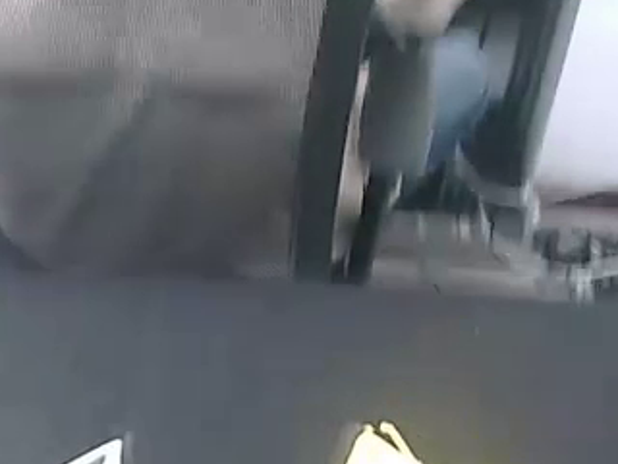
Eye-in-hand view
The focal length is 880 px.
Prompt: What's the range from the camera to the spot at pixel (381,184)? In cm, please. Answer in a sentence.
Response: Looking through the camera, the spot at pixel (381,184) is about 104.0 cm away.

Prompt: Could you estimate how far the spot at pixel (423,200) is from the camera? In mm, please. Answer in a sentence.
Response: The distance between the lens and the spot at pixel (423,200) is 1766 mm.

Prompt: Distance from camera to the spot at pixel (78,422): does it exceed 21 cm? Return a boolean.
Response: True

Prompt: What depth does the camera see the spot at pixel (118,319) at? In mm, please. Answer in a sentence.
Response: The spot at pixel (118,319) has a depth from the camera of 517 mm.

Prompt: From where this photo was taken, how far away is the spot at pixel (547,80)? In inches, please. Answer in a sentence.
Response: The spot at pixel (547,80) lies at roughly 61.4 in from the camera.

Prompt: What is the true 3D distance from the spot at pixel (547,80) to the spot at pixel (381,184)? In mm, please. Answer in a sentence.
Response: The Euclidean distance from the spot at pixel (547,80) to the spot at pixel (381,184) measures 633 mm.

